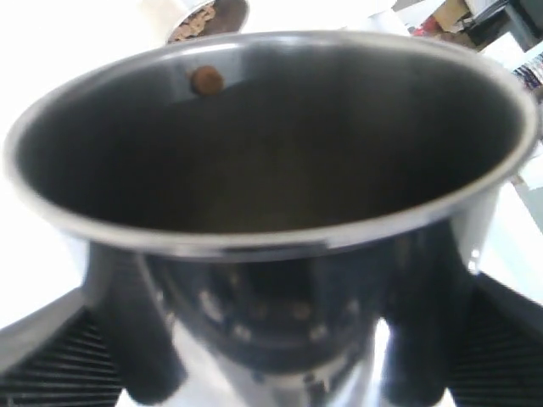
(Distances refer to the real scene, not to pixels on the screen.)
From the spot at (321,106) to the spot at (329,88) it is 0.006 m.
As for the spot at (217,24) and the spot at (299,119), the farther away is the spot at (217,24).
Along the depth axis, the spot at (321,106) lies beyond the spot at (19,363) by 0.065 m.
